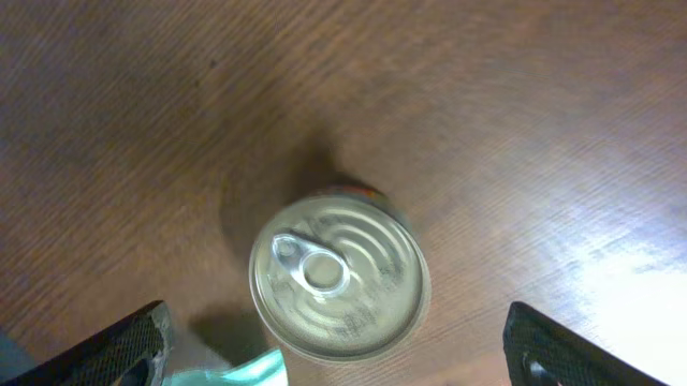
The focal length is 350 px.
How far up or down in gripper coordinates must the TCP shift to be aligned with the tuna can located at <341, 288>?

2.8 cm down

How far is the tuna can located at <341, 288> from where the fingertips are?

around 5.3 cm

